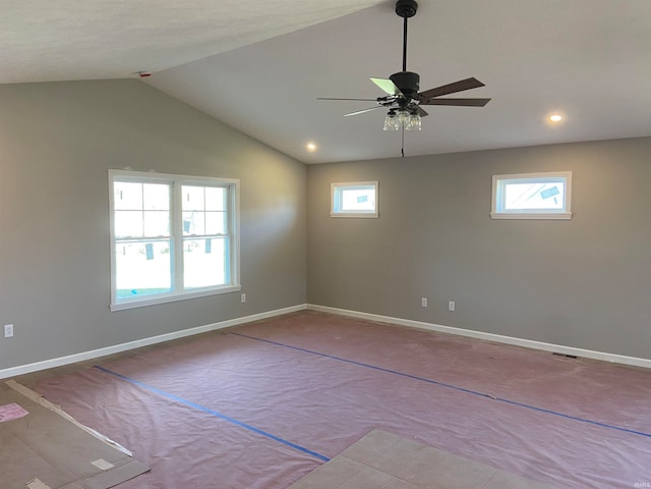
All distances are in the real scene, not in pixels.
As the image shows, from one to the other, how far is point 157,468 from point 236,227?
12.9 feet

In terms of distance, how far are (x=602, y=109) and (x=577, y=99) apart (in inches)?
13.5

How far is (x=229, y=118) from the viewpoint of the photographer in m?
5.84

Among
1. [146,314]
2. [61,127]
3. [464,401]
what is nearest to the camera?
[464,401]

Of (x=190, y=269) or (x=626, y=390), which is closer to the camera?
(x=626, y=390)

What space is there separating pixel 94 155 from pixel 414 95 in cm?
372

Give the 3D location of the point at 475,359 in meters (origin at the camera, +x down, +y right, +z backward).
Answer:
(1.28, 1.68, -4.92)

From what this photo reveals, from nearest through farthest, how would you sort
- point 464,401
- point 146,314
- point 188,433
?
point 188,433 < point 464,401 < point 146,314

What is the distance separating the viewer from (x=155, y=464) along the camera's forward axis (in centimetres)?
281

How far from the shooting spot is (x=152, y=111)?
526cm

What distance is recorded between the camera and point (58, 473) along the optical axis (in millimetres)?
2660

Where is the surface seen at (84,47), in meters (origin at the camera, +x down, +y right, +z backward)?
(-1.32, -1.62, -2.95)

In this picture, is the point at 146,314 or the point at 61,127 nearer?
the point at 61,127

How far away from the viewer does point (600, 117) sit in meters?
4.30

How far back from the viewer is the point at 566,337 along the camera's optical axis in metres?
5.12

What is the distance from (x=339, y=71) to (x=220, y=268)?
3378 millimetres

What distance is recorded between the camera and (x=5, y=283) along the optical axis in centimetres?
416

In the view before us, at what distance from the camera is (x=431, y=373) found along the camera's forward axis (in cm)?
447

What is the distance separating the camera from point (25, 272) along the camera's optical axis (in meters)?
4.28

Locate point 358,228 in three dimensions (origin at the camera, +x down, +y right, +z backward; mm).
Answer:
(-247, 517, -6855)

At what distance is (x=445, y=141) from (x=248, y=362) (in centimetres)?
354

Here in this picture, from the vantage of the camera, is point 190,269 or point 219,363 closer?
point 219,363

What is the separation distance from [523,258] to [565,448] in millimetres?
2786
